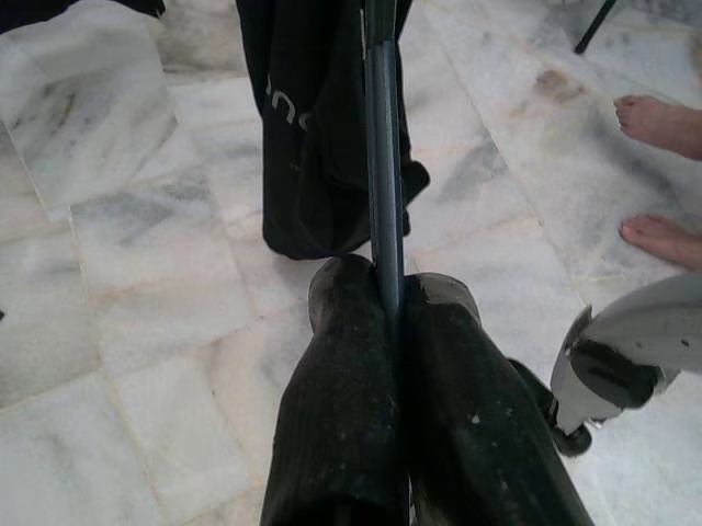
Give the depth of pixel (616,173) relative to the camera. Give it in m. ~0.98 m.
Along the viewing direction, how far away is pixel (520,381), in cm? ~6 cm.
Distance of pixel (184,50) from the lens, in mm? ~1031 mm.
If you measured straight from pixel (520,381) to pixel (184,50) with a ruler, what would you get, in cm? ~117 cm.
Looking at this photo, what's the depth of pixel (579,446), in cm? ~68 cm.
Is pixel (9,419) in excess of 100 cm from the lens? No.
